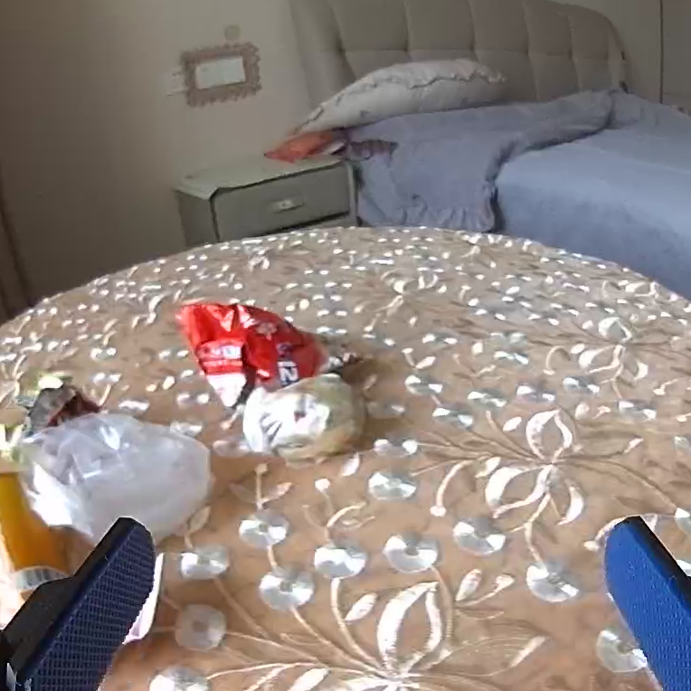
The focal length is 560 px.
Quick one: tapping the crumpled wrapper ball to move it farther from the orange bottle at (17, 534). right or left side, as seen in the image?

left

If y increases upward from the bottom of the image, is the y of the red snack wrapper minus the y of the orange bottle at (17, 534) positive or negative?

positive

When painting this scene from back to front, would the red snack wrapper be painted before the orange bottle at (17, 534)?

yes

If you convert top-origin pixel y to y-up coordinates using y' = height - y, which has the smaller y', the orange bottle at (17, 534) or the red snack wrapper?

the orange bottle

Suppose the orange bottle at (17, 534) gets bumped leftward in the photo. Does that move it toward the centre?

no

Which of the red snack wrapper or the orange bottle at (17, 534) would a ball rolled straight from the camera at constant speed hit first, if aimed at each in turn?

the orange bottle

